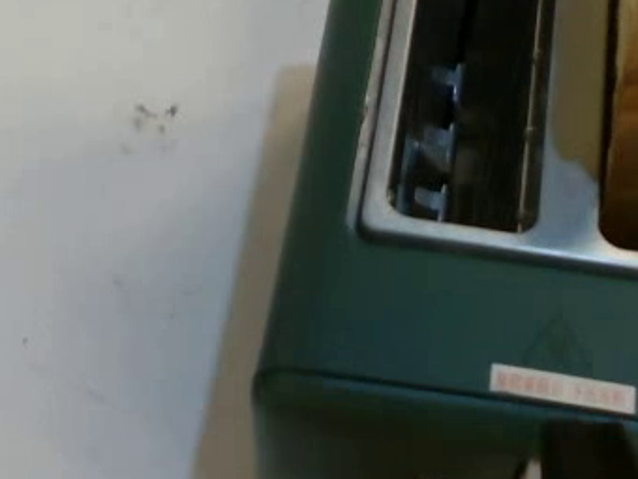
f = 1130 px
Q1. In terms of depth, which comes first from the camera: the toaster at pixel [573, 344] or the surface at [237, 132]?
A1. The toaster at pixel [573, 344].

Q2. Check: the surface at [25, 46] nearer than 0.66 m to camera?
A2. Yes.

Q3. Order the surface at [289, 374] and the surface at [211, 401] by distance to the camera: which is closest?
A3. The surface at [289, 374].

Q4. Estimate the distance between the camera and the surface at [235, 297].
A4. 0.408 m.

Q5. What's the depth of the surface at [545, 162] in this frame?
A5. 0.248 m.

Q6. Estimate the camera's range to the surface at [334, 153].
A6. 0.246 m.

